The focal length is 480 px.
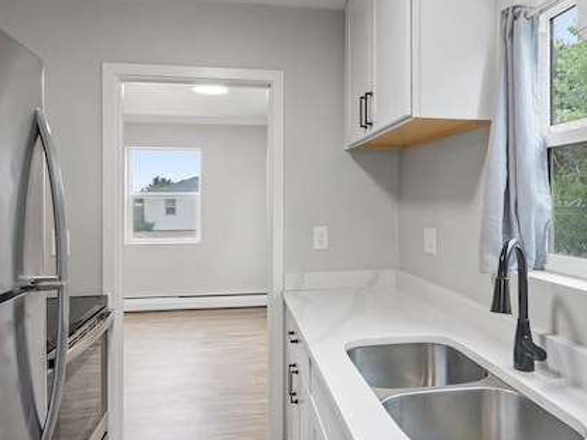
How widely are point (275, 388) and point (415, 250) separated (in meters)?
1.02

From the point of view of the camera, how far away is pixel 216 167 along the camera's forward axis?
19.1 ft

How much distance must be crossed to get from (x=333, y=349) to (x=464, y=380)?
436 mm

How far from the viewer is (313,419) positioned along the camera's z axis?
4.94ft

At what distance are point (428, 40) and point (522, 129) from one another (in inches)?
16.6

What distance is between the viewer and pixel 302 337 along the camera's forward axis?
1674 mm

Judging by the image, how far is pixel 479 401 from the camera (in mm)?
1217

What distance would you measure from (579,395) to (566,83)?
2.89 ft

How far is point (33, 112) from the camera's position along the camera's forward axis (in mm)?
1045

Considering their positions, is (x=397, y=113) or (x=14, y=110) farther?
(x=397, y=113)

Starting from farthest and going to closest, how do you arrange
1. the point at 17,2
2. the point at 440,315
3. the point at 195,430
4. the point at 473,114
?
the point at 195,430, the point at 17,2, the point at 440,315, the point at 473,114

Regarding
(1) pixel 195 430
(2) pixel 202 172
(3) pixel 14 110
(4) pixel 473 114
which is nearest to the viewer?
(3) pixel 14 110

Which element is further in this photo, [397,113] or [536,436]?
[397,113]

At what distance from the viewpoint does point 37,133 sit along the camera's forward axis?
41.4 inches

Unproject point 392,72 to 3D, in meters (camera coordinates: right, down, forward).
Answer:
(0.36, -0.53, 1.69)

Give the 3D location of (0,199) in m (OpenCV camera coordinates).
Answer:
(-0.54, -0.04, 0.92)

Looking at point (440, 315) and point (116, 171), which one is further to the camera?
point (116, 171)

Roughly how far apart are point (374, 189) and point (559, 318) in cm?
136

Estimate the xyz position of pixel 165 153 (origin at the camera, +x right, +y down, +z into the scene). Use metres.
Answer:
(-1.51, -0.80, 5.77)

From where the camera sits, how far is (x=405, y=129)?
1.80m

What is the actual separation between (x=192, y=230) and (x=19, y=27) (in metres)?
3.71

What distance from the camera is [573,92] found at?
1.35 m

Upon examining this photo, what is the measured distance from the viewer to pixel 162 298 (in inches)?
225
